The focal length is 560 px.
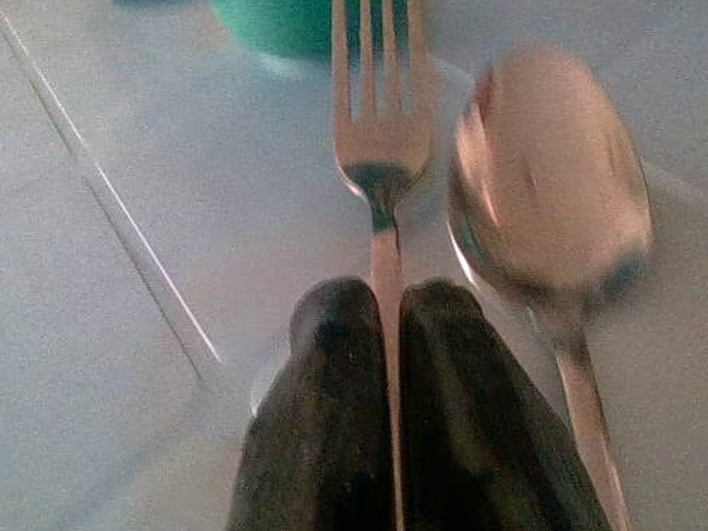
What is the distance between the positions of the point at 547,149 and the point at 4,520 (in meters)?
0.128

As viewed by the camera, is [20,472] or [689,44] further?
[689,44]

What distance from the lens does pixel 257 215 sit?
0.142 metres

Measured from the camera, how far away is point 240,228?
141mm

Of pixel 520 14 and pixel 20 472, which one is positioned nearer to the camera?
pixel 20 472

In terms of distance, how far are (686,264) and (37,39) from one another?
0.258 m

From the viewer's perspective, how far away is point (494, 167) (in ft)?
0.391

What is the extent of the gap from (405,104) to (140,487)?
0.109 meters

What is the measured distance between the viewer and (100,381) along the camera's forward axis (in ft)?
0.383

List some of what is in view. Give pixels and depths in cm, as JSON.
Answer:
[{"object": "teal mug", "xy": [294, 0], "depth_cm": 16.4}, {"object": "blurry spoon", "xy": [554, 193], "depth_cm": 11.6}, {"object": "fork", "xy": [381, 138], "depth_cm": 13.8}, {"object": "white tiled table", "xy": [47, 371], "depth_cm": 12.0}]

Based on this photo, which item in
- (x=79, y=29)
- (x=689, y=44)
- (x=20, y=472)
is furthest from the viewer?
(x=79, y=29)

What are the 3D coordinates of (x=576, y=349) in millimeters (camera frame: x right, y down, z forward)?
(42, 16, 107)

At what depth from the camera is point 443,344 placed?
76 mm

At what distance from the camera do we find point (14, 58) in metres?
0.231

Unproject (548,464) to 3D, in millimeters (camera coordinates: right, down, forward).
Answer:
(21, 22, 61)

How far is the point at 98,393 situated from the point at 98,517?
0.087 feet

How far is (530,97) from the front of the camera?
12.5cm

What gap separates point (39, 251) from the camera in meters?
0.147
